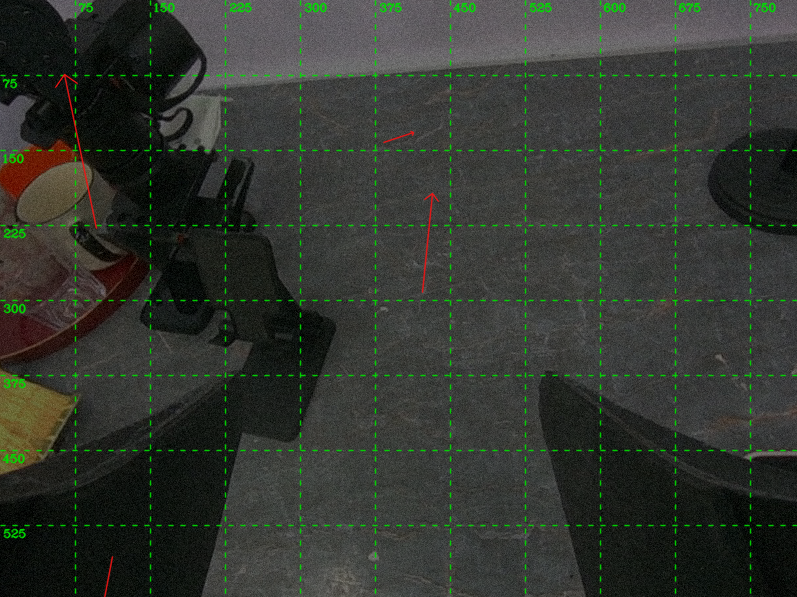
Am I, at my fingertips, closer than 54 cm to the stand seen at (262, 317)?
yes

